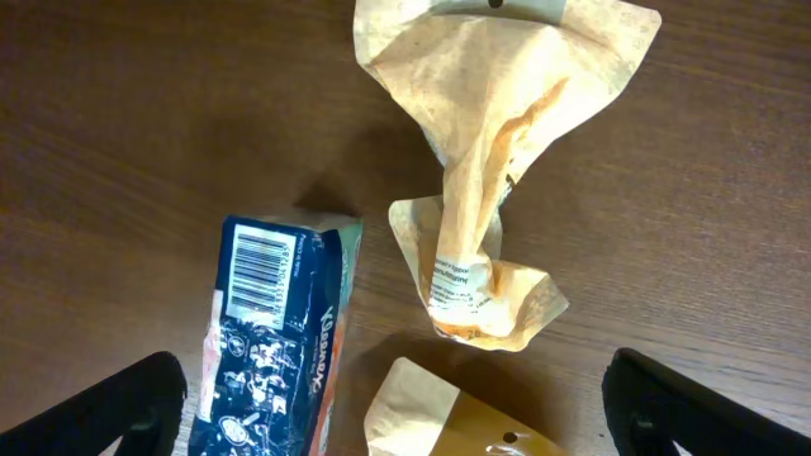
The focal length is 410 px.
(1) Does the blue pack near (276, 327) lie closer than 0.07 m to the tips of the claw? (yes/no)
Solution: no
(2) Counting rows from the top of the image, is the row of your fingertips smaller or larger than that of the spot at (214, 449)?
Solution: The row number is smaller for the fingertips.
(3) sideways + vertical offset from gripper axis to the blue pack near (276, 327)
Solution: The sideways and vertical offset from the gripper's axis to the blue pack near (276, 327) is 2.4 in to the left and 2.2 in down.
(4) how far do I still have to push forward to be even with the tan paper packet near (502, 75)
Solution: About 5.2 in.
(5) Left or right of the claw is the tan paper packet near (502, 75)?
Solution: Pretty sure it's right.
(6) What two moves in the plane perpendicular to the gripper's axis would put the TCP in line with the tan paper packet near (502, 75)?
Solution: Move 1.8 in to the right and 2.1 in up.
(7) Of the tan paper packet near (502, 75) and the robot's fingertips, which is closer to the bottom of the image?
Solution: The robot's fingertips are closer to the bottom edge than the tan paper packet near (502, 75).
